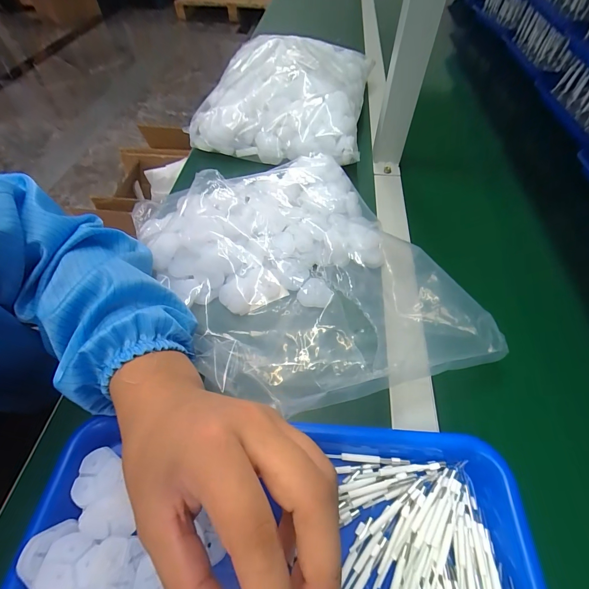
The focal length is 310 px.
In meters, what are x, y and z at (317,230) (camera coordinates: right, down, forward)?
(0.023, -0.066, 0.324)

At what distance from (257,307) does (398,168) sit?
31.7cm

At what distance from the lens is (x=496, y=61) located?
32.57 inches

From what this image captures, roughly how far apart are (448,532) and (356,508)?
6.2 cm

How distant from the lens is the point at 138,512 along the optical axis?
0.525ft

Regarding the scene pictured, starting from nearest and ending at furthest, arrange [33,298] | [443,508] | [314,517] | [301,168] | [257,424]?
[314,517] < [257,424] < [443,508] < [33,298] < [301,168]

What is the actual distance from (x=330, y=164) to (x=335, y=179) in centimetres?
2.7

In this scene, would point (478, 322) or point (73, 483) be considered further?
point (478, 322)

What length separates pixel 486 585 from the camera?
19.9 cm

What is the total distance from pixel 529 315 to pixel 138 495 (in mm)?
835

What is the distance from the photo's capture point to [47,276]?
0.877 ft

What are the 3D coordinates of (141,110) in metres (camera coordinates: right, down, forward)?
(-0.813, -0.976, 1.665)

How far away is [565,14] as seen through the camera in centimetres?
61.8

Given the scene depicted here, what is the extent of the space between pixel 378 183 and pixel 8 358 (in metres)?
0.500

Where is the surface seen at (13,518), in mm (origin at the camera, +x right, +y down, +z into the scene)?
(-227, 181, 253)

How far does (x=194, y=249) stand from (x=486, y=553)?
0.357m

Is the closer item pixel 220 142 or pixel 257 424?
pixel 257 424

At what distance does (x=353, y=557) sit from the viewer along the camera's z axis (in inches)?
8.45

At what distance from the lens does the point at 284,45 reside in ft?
1.596

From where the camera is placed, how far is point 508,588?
20.3 centimetres

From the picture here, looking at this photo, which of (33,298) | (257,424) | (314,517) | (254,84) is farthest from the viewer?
(254,84)

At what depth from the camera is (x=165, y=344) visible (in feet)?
0.788

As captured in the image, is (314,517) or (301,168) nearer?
(314,517)
